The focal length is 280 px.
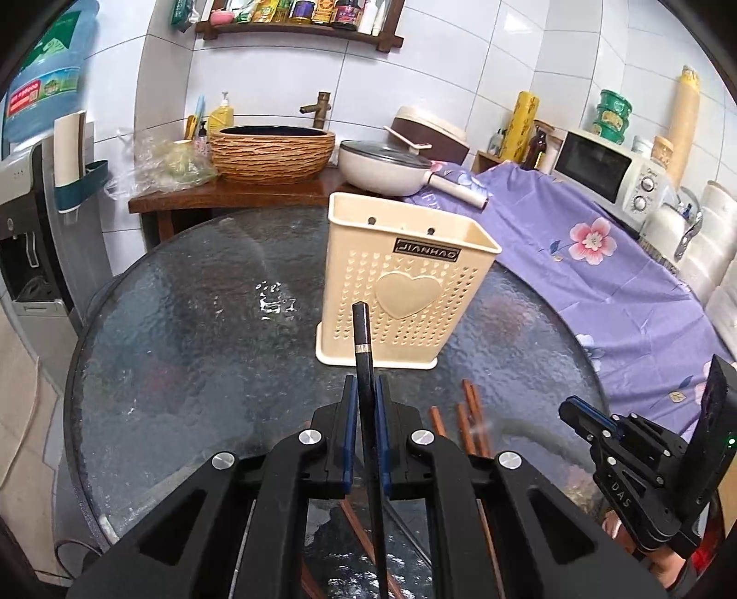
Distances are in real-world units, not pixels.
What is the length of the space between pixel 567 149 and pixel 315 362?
113.9 centimetres

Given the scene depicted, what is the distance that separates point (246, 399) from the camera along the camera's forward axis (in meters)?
0.235

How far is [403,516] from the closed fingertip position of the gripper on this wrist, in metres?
0.141

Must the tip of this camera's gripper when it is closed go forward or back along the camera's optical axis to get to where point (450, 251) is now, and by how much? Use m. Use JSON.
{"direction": "forward", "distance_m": 0.078}

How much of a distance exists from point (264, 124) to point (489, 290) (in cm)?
99.0

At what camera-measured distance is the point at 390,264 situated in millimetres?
212

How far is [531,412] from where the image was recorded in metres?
0.284

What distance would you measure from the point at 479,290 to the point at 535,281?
31.0 centimetres

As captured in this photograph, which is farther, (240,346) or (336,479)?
(240,346)

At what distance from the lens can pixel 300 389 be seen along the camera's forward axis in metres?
0.258

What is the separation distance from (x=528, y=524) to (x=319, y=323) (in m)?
0.301

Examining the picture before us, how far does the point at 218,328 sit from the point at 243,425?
0.126 m

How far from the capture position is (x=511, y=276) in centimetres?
55.5

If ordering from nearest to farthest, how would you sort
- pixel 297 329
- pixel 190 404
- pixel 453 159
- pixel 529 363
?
1. pixel 190 404
2. pixel 297 329
3. pixel 529 363
4. pixel 453 159

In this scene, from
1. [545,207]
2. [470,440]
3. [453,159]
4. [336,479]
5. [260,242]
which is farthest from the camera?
[453,159]

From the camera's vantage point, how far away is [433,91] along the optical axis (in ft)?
2.943

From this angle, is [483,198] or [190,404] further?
[483,198]

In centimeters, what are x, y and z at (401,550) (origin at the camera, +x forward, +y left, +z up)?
(15.6, -2.6, -18.3)

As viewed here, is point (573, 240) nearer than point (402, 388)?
No

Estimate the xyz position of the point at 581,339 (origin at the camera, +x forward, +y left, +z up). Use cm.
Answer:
(52.7, -50.6, -7.0)

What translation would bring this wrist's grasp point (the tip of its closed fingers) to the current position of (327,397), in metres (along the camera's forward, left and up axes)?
(0.127, 0.038, -0.048)

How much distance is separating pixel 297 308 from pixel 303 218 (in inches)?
11.44

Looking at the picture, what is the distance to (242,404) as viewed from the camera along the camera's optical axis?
22.9cm

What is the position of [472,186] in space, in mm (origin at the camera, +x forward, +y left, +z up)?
(732, -304, 359)

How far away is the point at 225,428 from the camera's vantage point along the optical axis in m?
0.207

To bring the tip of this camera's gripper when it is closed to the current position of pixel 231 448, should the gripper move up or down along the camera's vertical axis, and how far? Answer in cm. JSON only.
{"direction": "down", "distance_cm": 8.0}

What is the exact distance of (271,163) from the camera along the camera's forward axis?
0.620 metres
